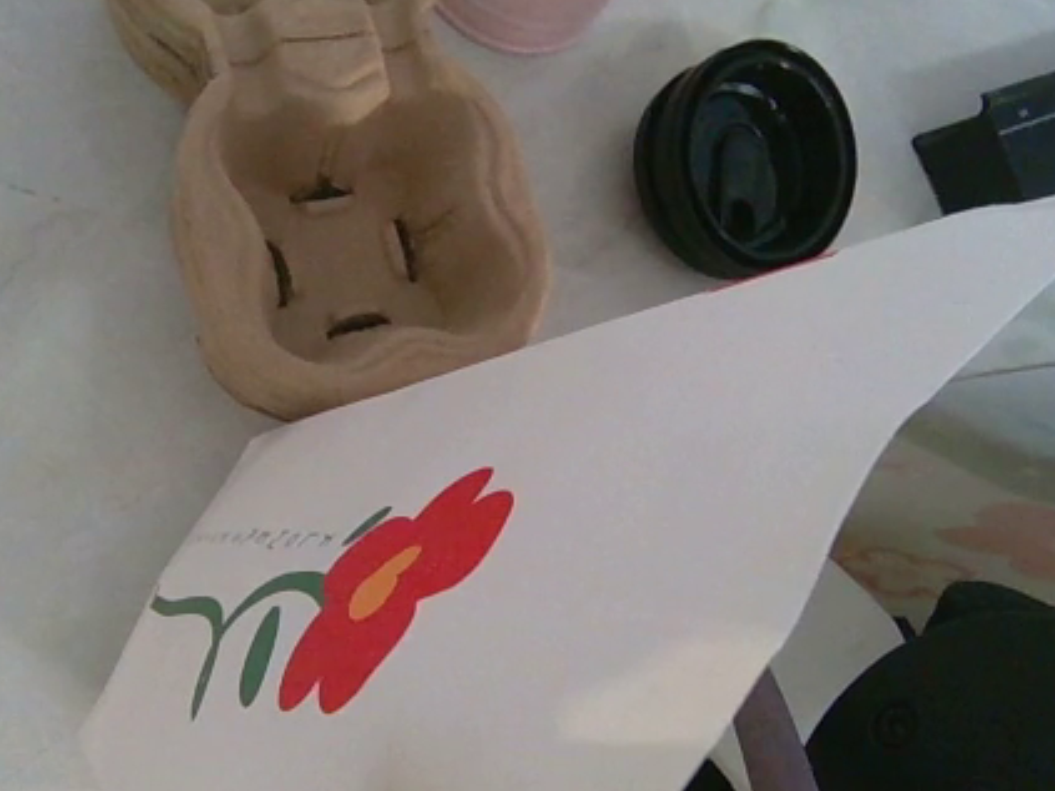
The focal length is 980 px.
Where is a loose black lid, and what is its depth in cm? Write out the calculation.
Pixel: (746, 153)
Edges: (640, 196), (850, 126)
Apparent size = √((850 − 640)² + (196 − 126)²) = 221 px
Real size ≈ 9.2 cm
Depth = focal length × real size / apparent size = 980 × 9.2 / 221 = 40.8 cm
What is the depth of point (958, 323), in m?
0.085
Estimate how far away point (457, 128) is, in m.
0.307
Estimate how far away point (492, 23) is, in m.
0.391
